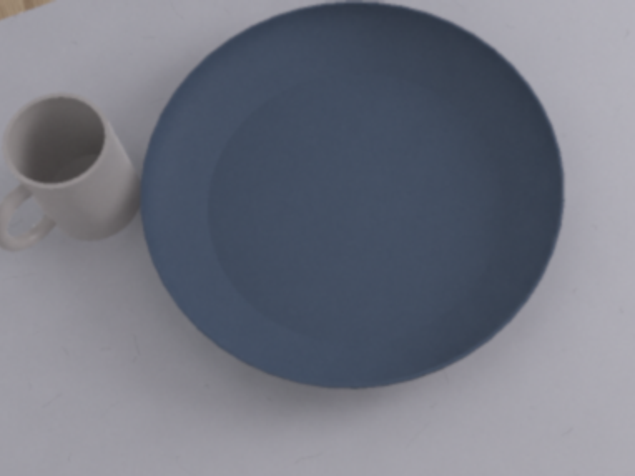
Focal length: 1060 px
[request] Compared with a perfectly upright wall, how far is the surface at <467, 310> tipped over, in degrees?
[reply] 69
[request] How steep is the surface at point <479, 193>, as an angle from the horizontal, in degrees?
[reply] 0
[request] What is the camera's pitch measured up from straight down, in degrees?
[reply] 23
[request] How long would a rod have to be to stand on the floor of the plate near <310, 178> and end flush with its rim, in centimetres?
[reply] 3.2
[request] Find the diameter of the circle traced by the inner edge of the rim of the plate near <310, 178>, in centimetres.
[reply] 27.4
